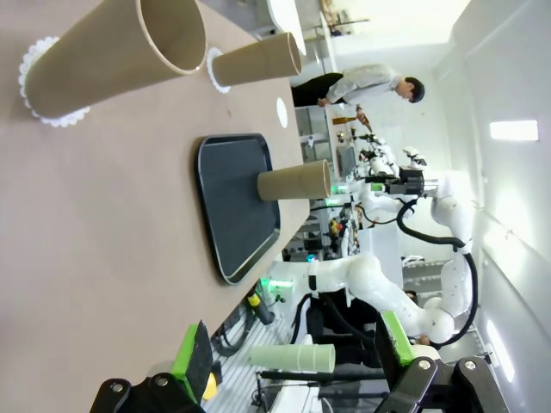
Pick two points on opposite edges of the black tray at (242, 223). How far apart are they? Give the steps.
Real size ≈ 26.2 cm
Opposite edges: (227, 135), (250, 268)
Size in the image = sqrt((250 - 227)^2 + (268 - 135)^2) = 135 px
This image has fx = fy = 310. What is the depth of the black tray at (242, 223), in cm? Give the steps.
Distance from the camera = focal length * real size / size in the image = 310 * 26.2 / 135 = 60.2 cm
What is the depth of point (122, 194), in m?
0.331
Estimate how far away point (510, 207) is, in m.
2.518
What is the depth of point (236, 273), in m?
0.570
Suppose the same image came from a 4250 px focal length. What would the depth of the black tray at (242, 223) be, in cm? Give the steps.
Distance from the camera = focal length * real size / size in the image = 4250 * 26.2 / 135 = 824.8 cm
